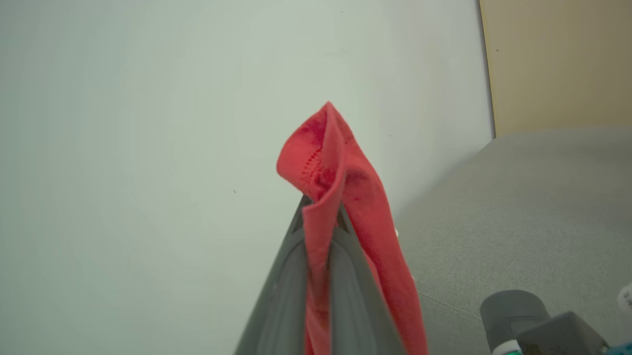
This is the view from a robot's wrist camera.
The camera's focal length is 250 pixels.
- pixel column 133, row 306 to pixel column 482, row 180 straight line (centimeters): 94.7
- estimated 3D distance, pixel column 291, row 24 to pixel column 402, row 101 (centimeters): 48.1
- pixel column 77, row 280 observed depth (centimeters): 39.6
